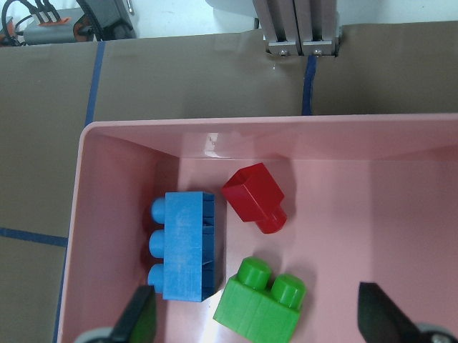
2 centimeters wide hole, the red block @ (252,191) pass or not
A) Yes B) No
B
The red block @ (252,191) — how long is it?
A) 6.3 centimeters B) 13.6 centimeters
A
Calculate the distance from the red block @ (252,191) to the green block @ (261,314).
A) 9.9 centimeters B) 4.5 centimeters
A
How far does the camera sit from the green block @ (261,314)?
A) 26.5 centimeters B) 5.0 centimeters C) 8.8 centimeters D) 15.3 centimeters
A
